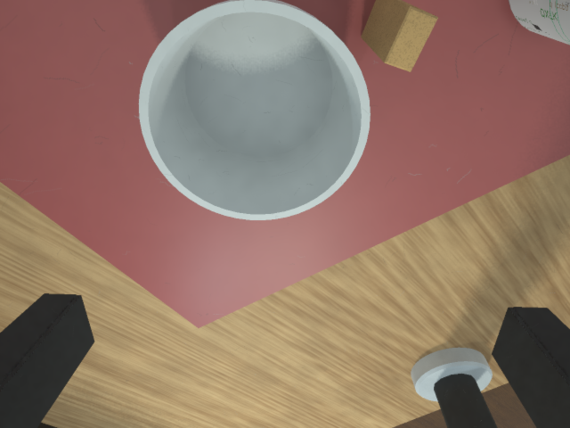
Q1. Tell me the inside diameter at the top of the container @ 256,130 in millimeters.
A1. 107 millimeters.

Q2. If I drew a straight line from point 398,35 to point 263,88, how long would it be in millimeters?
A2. 93 millimeters.

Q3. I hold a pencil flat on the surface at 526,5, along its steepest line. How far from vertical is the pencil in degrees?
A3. 0°.

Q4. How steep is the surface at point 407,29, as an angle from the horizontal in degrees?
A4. 1°.

